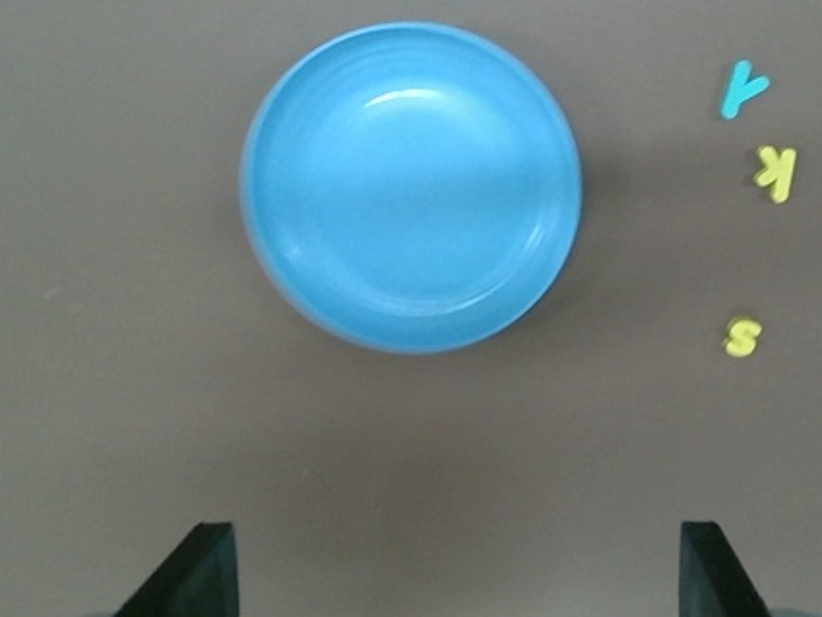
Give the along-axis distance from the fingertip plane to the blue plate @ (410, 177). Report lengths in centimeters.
30.2 cm
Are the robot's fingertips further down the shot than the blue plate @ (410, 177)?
yes
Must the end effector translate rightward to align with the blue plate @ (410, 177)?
no
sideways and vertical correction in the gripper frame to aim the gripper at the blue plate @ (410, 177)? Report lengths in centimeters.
5.0 cm to the left and 8.3 cm up
